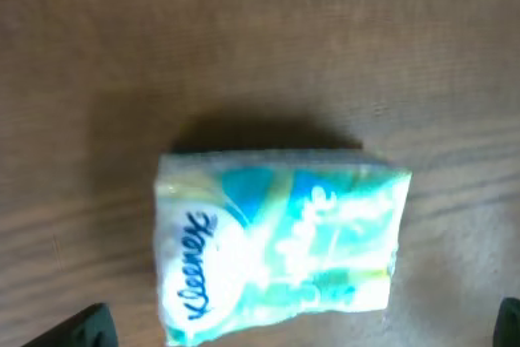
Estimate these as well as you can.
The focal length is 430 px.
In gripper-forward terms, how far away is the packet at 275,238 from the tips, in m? Around 0.034 m forward.
